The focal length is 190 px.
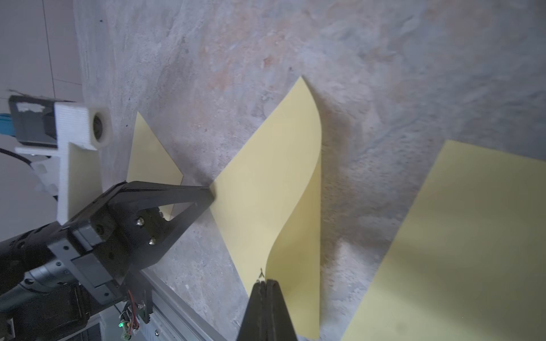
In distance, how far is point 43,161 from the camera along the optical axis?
14.8cm

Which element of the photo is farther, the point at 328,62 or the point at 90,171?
the point at 90,171

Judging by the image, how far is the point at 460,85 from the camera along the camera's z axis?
0.086 metres

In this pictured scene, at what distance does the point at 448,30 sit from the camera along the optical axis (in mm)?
87

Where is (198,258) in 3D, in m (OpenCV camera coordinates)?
(-0.079, 0.087, 0.231)

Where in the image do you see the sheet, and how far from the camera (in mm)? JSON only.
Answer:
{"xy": [266, 183], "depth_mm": 157}

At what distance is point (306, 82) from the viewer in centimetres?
12.9

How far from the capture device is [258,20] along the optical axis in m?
0.147

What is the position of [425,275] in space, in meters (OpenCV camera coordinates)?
(0.085, 0.046, 0.100)

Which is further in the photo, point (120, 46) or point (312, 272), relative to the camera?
point (120, 46)

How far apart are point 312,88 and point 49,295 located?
28.7 centimetres

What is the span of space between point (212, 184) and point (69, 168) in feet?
0.355

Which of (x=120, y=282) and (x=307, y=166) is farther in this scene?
(x=120, y=282)

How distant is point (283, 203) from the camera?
0.486ft

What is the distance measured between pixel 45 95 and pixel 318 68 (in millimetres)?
706

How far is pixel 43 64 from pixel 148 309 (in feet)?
2.012

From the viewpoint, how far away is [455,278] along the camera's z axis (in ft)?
0.306

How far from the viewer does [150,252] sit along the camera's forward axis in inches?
7.37
